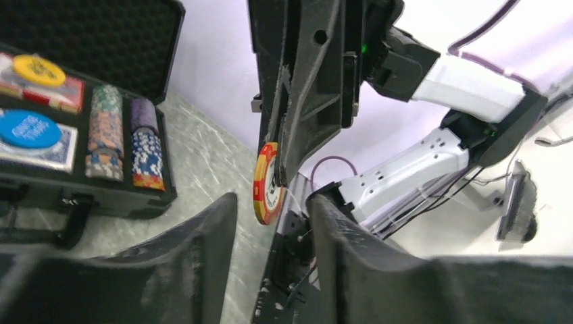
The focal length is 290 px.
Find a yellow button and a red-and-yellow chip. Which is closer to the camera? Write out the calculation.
Yellow button: pixel (34, 67), depth ≈ 34.8 cm
Red-and-yellow chip: pixel (267, 192), depth ≈ 13.2 cm
Depths: 13.2 < 34.8
Closer to the camera: red-and-yellow chip
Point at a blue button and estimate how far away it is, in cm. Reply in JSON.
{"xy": [30, 131], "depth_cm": 29.0}
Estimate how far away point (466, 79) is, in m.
0.335
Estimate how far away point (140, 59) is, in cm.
50.0
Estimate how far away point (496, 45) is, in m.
0.603
